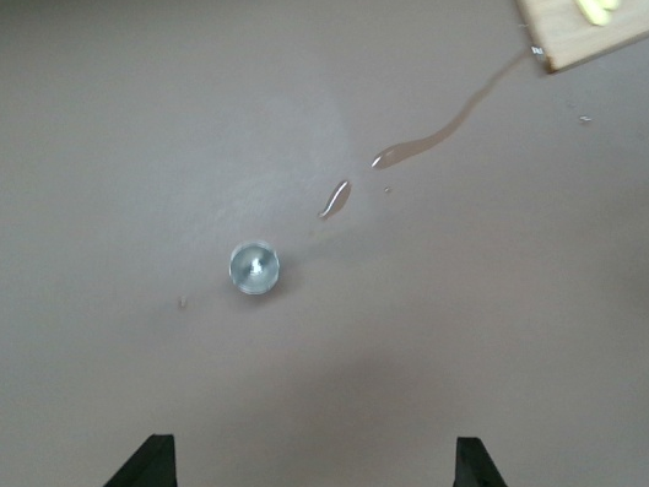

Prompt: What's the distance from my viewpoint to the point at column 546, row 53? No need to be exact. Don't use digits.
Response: Sixty centimetres

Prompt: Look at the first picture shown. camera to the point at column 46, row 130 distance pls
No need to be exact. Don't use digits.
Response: Fifty-six centimetres

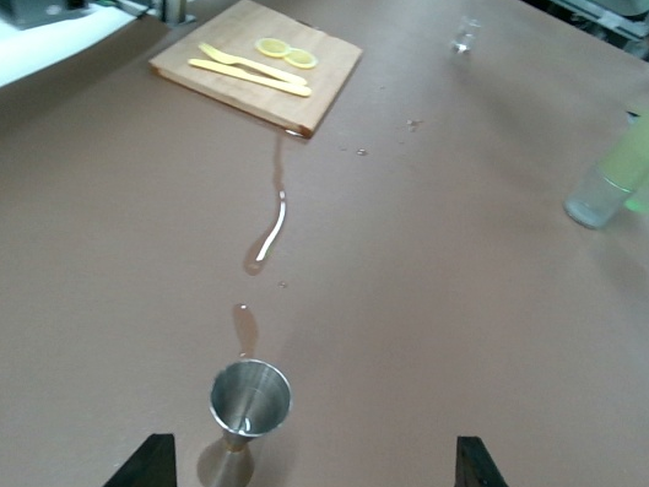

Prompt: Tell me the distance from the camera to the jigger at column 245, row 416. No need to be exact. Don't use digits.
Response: Thirty-one centimetres

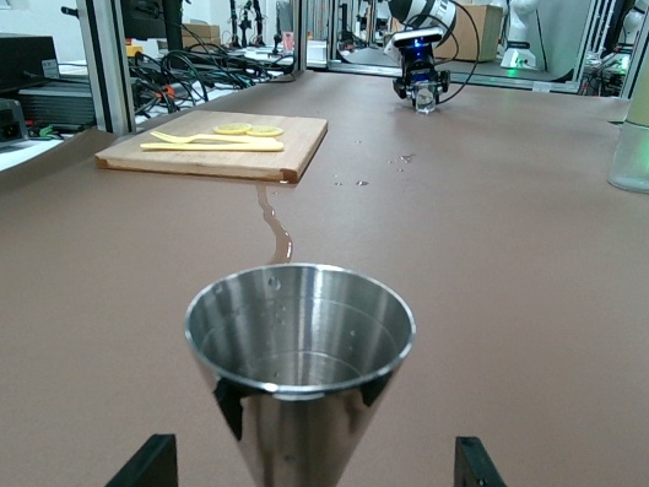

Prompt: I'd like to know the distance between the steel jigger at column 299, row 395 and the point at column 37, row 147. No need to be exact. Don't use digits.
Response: Seventy-two centimetres

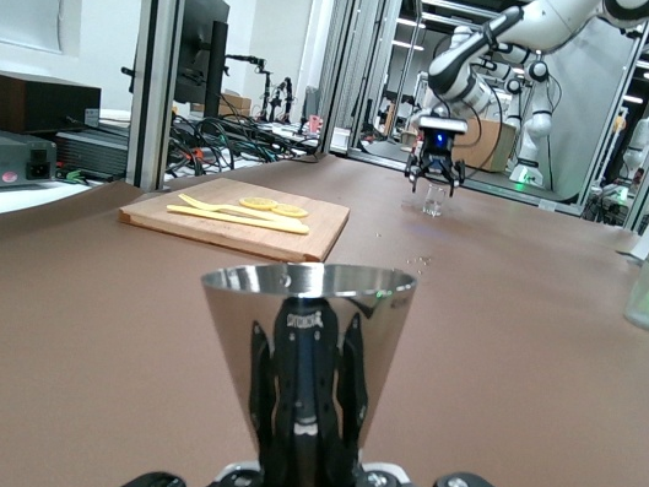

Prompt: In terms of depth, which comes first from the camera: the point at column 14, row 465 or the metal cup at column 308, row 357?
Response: The metal cup at column 308, row 357

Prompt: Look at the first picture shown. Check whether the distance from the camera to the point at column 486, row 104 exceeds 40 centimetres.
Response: Yep

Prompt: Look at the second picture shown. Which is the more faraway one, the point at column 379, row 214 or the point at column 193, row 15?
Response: The point at column 193, row 15

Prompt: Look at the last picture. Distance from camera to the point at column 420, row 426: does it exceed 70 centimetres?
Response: Nope

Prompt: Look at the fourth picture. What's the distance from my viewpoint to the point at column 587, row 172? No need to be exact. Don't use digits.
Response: Two hundred thirty-four centimetres

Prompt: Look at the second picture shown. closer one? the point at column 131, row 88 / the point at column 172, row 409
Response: The point at column 172, row 409

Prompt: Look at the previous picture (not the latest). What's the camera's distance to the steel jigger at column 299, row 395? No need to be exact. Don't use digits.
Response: Nine centimetres

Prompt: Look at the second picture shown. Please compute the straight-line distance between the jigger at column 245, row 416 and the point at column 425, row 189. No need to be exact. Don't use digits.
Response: Forty-six centimetres

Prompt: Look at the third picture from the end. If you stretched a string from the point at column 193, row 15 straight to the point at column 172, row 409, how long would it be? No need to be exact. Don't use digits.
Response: Sixty-eight centimetres

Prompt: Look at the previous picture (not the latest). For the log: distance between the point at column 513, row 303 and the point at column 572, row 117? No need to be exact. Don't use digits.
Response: One hundred two centimetres

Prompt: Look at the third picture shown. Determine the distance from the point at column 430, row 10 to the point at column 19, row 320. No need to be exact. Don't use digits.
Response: One hundred eleven centimetres

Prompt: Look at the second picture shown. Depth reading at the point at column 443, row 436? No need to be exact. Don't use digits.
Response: Forty-two centimetres

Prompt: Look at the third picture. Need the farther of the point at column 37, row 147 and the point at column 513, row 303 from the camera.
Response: The point at column 37, row 147

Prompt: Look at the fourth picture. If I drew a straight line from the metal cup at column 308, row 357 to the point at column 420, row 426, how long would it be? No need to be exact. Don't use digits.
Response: Twenty-three centimetres

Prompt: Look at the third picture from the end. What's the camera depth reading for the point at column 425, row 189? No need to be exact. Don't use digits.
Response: Sixty-eight centimetres

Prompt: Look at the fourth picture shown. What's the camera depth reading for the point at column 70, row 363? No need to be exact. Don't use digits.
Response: Twenty-nine centimetres

